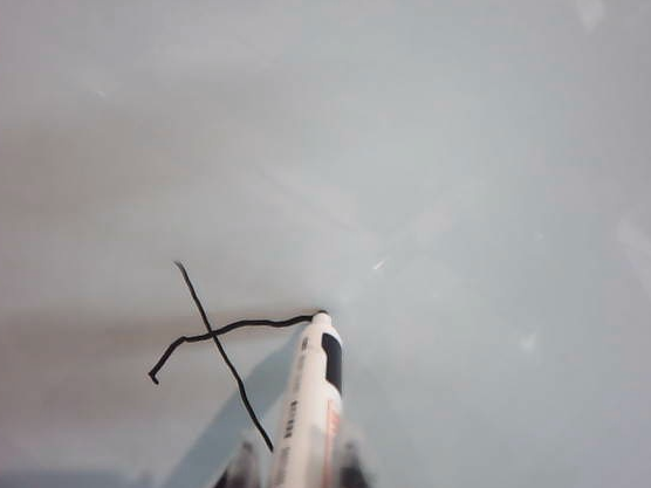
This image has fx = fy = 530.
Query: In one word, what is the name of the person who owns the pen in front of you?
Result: I can't tell who owns the pen from what I can see.
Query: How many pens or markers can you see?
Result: I can see one.
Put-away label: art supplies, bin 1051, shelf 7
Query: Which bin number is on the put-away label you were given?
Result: The bin number on the label is 1051.
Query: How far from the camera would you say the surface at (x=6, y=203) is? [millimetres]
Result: Approx. 235 mm
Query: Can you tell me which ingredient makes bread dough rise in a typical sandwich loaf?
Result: Yeast
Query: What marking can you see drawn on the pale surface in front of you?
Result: Crossing, wavy black lines
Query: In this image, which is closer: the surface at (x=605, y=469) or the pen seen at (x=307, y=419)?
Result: The pen seen at (x=307, y=419)
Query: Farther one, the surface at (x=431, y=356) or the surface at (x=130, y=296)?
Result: The surface at (x=130, y=296)
